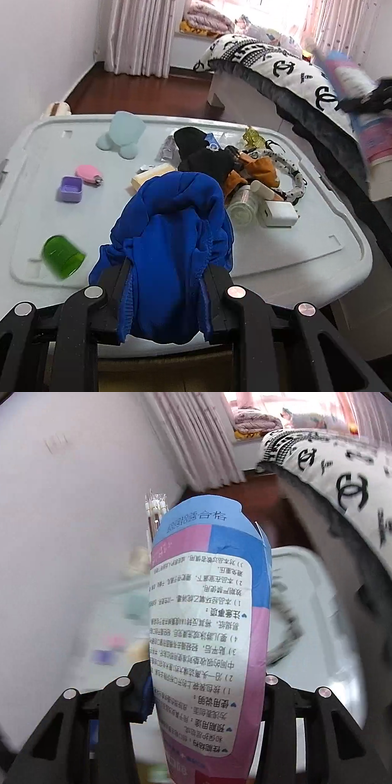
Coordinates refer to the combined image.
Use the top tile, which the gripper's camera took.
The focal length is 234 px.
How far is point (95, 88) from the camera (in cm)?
161.5
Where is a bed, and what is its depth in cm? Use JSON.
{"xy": [309, 75], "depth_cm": 58.6}
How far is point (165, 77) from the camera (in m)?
1.994
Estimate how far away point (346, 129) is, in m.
0.427
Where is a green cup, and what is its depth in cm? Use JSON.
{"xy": [62, 256], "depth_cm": 21.9}
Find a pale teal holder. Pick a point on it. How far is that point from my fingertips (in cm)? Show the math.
Where the fingertips would meet: at (166, 255), depth ≈ 13.1 cm
Pale teal holder: at (123, 134), depth ≈ 39.7 cm
Forward = object depth - fingertip depth = 39.7 - 13.1 = 26.6 cm
Right of the fingertips ≈ -7.6 cm
Down from the fingertips ≈ -13.9 cm
Distance = √(forward² + right² + down²) = √(26.6² + (-7.6)² + (-13.9)²) = 31.0 cm
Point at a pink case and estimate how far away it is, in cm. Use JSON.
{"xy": [89, 173], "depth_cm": 34.2}
